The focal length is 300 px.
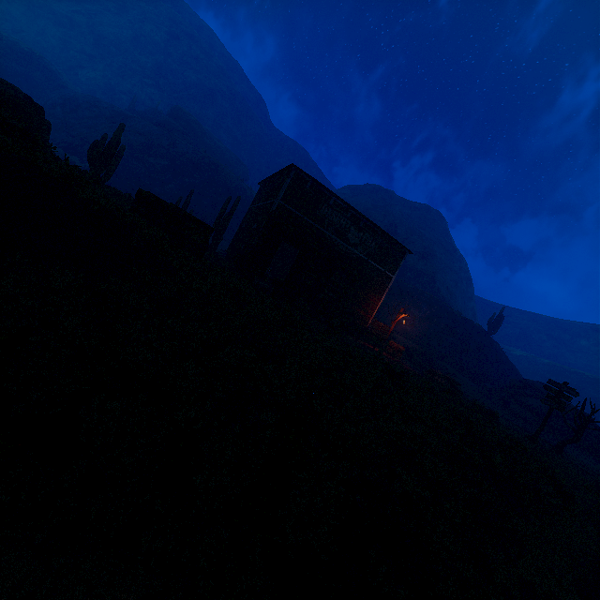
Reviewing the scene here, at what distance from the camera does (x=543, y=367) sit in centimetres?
5938

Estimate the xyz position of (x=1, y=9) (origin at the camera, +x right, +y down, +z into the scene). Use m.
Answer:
(-59.84, -58.15, 60.12)

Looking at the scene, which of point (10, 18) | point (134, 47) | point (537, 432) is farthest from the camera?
point (134, 47)

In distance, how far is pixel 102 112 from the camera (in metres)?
45.1

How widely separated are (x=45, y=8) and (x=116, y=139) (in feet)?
278

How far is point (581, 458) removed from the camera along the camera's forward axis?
782 inches

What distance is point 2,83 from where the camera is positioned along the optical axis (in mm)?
12883

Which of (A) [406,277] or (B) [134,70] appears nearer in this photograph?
(A) [406,277]

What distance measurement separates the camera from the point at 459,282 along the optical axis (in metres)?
56.0

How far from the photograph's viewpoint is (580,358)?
72.4 m

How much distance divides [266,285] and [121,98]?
7703cm

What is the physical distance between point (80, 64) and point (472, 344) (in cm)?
9450

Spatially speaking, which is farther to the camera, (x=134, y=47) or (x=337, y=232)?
(x=134, y=47)

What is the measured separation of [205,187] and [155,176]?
6611mm

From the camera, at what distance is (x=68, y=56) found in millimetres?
65312

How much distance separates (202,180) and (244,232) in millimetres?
27137

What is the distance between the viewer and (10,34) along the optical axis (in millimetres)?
58781

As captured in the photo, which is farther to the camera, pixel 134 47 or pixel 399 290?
pixel 134 47

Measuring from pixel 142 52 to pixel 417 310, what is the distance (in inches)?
3684

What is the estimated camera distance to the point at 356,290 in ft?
67.8

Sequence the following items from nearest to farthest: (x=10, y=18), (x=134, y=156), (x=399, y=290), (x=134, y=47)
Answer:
(x=399, y=290) < (x=134, y=156) < (x=10, y=18) < (x=134, y=47)

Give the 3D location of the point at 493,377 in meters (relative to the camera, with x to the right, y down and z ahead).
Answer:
(22.04, 8.81, 34.16)

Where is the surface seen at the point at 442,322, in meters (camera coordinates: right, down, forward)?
(16.80, 2.59, 35.25)
